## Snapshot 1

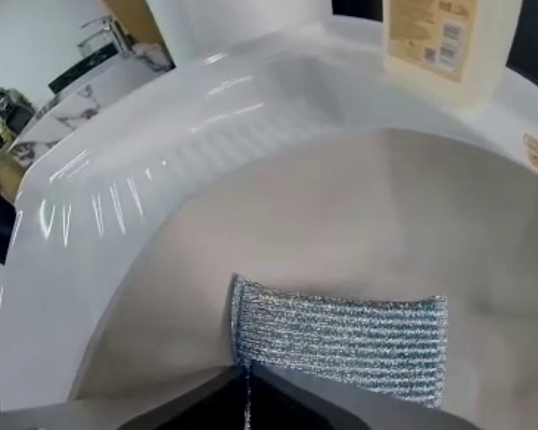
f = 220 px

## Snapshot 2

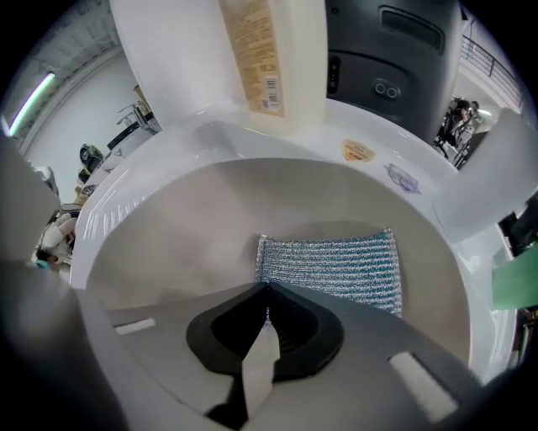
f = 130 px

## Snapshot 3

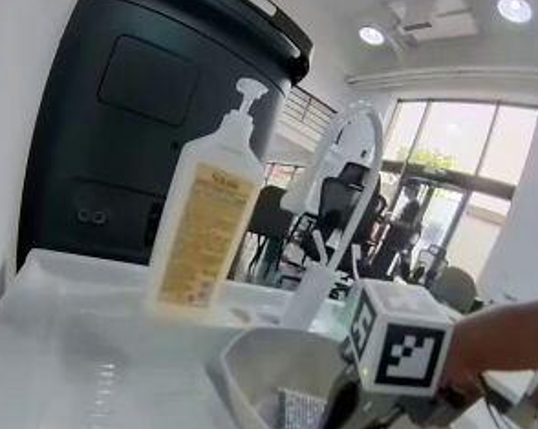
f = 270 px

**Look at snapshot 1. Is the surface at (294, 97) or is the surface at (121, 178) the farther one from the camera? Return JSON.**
{"value": "surface at (294, 97)"}

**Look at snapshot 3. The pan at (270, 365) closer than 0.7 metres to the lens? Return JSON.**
{"value": true}

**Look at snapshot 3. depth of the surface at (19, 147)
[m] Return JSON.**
{"value_m": 0.286}

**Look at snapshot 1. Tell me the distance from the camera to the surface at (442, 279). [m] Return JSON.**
{"value_m": 0.138}

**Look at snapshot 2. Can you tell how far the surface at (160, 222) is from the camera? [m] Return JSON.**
{"value_m": 0.096}

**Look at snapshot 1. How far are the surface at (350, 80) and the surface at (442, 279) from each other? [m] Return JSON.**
{"value_m": 0.206}

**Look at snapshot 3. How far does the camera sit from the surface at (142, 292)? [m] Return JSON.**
{"value_m": 0.357}

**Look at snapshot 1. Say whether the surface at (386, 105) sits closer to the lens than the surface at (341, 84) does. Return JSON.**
{"value": true}

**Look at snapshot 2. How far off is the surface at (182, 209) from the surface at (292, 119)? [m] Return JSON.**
{"value_m": 0.147}

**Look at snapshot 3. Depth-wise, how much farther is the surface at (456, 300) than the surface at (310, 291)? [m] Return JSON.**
{"value_m": 1.415}

